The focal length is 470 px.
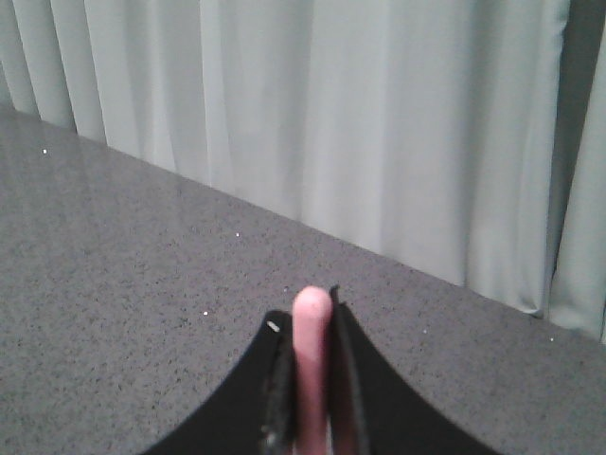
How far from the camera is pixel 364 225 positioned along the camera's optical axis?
0.64 meters

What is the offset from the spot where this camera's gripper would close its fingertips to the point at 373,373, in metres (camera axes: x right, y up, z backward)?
(0.010, 0.004, 0.034)

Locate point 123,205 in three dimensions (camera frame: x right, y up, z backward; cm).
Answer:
(-27.4, 1.8, -72.7)

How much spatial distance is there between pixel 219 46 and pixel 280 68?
10.0cm

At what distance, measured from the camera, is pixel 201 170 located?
0.79 metres

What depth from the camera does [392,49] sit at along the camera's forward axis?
1.665 ft

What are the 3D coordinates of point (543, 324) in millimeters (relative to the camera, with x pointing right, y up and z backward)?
(271, -121, -525)

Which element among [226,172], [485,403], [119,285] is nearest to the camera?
[485,403]

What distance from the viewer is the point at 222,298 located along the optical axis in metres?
0.54

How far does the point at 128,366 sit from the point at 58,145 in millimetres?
643

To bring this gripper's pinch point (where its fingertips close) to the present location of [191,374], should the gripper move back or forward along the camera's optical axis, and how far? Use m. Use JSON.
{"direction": "forward", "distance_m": 0.329}

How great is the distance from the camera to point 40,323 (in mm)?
497

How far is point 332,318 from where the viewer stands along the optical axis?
10.5 centimetres

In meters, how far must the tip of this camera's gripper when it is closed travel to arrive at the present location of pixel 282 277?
0.47

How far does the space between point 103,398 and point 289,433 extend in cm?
38.7

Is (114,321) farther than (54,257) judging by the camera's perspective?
No

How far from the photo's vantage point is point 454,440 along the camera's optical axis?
63 mm

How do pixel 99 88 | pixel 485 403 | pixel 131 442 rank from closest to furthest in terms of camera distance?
pixel 131 442 < pixel 485 403 < pixel 99 88

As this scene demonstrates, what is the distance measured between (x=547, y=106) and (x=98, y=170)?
28.05 inches

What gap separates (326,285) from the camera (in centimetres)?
57.1

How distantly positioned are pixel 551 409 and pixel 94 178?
2.406 feet

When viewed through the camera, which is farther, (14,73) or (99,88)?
(14,73)

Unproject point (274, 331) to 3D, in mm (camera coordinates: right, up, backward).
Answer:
(-5, -24, -99)

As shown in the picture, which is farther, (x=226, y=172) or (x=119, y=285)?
(x=226, y=172)

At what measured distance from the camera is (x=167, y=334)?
0.49 meters

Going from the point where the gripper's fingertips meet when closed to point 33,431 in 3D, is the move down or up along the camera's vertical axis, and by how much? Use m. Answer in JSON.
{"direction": "down", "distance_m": 0.145}

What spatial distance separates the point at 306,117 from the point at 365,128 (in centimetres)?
9.2
